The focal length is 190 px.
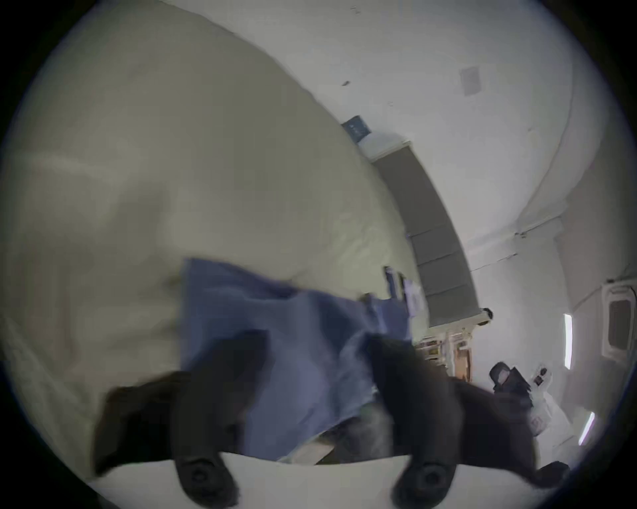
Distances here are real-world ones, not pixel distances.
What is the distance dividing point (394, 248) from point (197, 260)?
69.2 centimetres

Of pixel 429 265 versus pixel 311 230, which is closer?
pixel 311 230

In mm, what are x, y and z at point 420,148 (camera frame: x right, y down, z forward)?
(789, -831, 1169)

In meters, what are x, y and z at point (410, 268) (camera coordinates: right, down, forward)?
(0.418, 0.062, 0.794)

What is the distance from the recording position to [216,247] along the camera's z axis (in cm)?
14.0

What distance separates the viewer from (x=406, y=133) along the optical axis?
104.6 centimetres

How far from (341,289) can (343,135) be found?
0.847 m

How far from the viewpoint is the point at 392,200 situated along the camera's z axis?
3.290 feet

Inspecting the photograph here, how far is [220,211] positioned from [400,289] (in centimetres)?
60.8

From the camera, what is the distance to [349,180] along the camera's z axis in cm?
51.8

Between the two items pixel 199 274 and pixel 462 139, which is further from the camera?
pixel 462 139

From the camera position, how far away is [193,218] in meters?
0.129

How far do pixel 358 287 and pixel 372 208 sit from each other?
387 mm

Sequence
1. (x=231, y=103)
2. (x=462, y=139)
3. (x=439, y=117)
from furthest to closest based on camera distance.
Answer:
(x=462, y=139) > (x=439, y=117) > (x=231, y=103)

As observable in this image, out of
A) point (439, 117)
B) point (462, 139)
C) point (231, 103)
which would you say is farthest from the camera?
point (462, 139)

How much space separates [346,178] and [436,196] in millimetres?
719

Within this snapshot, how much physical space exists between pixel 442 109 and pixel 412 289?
3.960ft

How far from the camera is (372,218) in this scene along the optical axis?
0.571 meters

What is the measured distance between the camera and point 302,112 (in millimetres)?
446

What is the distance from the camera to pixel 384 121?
3.143 ft

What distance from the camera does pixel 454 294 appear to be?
75.1 centimetres

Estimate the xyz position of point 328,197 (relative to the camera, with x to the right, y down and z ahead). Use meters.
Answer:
(0.018, -0.110, 0.351)

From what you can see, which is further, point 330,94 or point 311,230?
point 330,94
